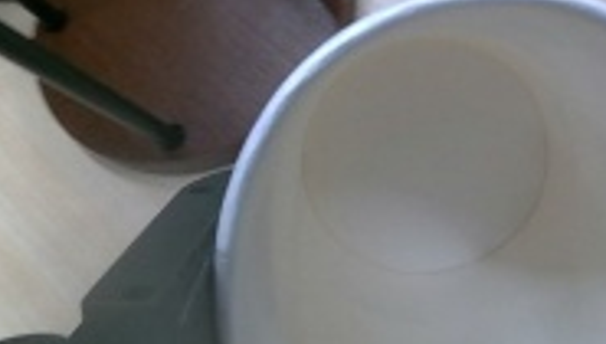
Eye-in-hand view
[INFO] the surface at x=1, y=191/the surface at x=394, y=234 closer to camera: the surface at x=394, y=234
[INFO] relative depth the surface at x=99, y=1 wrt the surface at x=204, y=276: 167 mm
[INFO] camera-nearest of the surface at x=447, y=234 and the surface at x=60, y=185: the surface at x=447, y=234
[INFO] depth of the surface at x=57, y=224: 237 mm
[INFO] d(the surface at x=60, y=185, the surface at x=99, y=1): 61 mm
